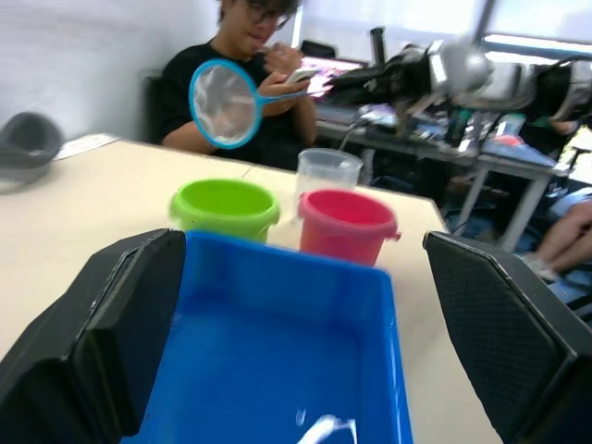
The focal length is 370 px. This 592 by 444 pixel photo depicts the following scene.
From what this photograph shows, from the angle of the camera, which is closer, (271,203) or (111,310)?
(111,310)

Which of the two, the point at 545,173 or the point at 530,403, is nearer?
the point at 530,403

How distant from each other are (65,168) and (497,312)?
2.557ft

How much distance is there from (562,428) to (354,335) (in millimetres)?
293

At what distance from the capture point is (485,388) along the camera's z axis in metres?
0.070

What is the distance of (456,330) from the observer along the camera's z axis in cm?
8.1

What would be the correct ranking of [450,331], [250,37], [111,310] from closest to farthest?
[111,310] → [450,331] → [250,37]

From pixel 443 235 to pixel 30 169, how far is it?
27.23 inches

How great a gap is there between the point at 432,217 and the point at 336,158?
24.0 cm

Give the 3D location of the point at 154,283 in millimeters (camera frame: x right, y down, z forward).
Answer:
(-27, 13, 73)

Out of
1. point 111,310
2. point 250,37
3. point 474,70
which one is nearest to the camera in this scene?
point 111,310

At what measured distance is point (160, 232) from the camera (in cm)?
8.4

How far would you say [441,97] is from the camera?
374 millimetres

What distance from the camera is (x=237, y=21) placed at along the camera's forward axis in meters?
1.017

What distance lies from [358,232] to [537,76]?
0.258 meters

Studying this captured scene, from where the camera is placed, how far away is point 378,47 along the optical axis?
0.433 metres

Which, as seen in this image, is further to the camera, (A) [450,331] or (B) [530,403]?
(A) [450,331]

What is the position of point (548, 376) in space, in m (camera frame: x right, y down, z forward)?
(0.040, 0.025, 0.056)

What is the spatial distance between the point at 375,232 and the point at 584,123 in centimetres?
26.9

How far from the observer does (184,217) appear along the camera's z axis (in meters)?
0.373

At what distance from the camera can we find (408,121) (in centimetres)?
41.3

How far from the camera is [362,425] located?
25.6 centimetres

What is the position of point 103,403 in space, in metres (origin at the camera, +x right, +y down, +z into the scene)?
(-0.031, 0.030, 0.059)
